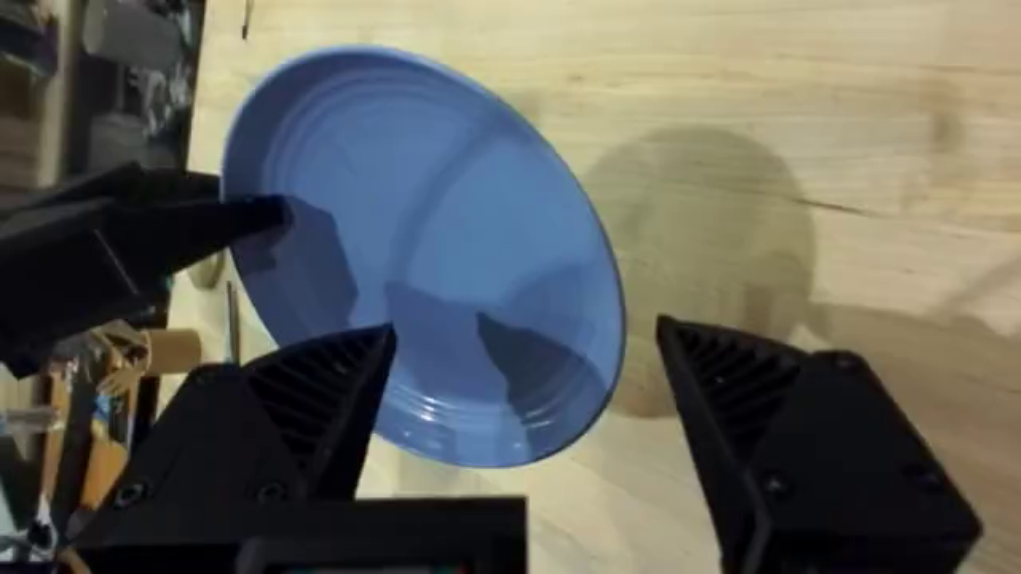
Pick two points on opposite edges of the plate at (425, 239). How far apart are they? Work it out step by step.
True size: about 16.5 cm
Edges: (250, 94), (600, 410)
Size in the image = sqrt((600 - 250)^2 + (410 - 94)^2) = 472 px
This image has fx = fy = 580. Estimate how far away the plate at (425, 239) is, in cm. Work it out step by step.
Depth = focal length * true size / size in the image = 580 * 16.5 / 472 = 20.3 cm
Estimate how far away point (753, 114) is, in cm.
30.5
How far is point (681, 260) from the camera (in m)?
0.33
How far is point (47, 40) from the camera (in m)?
1.79
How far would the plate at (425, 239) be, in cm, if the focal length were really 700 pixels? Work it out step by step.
Depth = focal length * true size / size in the image = 700 * 16.5 / 472 = 24.5 cm
